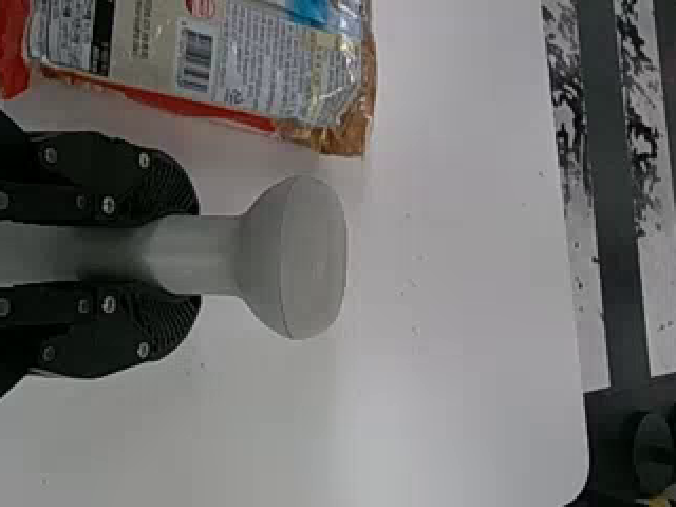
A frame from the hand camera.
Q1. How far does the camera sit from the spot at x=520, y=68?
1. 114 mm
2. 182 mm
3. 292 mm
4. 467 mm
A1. 4. 467 mm

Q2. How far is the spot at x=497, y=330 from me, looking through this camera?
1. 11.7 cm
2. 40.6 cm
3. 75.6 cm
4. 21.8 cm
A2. 2. 40.6 cm

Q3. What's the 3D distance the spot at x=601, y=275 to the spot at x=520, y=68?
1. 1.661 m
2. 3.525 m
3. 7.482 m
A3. 1. 1.661 m

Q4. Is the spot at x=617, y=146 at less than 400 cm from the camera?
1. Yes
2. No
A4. 1. Yes

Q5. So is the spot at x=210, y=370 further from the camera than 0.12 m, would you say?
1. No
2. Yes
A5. 2. Yes

